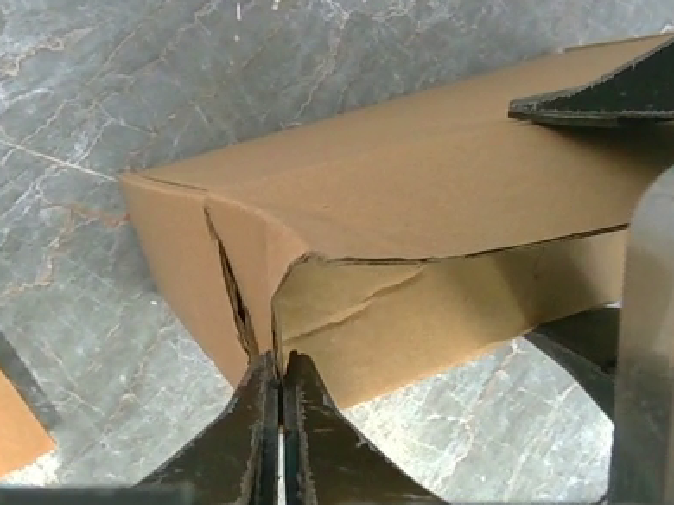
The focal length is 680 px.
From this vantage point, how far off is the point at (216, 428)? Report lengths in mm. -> approximately 100 mm
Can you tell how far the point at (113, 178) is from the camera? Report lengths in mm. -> approximately 321 mm
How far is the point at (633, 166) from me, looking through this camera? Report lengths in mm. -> approximately 148 mm
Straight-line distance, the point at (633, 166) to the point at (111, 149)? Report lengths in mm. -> approximately 244 mm
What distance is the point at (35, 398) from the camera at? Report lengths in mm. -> approximately 308 mm
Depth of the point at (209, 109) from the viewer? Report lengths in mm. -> approximately 337 mm
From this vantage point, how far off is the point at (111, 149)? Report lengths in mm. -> approximately 320 mm
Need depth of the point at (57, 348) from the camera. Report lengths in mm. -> approximately 311 mm
